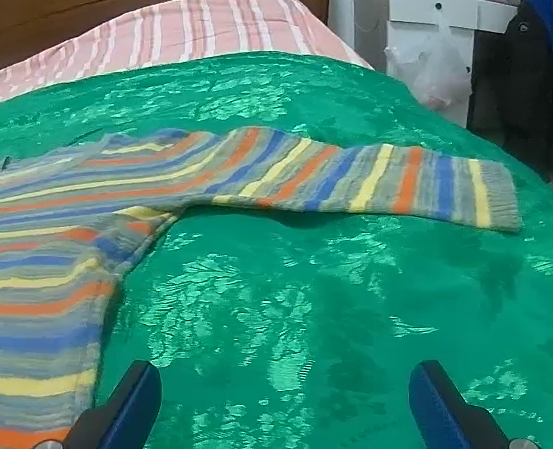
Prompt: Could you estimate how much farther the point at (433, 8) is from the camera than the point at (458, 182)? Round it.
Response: 43 inches

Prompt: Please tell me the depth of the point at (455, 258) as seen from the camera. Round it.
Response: 9 inches

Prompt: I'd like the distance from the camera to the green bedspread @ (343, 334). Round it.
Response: 7 inches

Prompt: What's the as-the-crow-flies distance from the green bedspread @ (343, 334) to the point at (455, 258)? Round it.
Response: 4 inches

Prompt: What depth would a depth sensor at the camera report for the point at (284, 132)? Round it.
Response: 16 inches

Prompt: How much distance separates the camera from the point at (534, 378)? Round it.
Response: 5 inches

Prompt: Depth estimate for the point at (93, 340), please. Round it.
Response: 7 inches

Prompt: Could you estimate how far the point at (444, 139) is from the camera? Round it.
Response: 16 inches

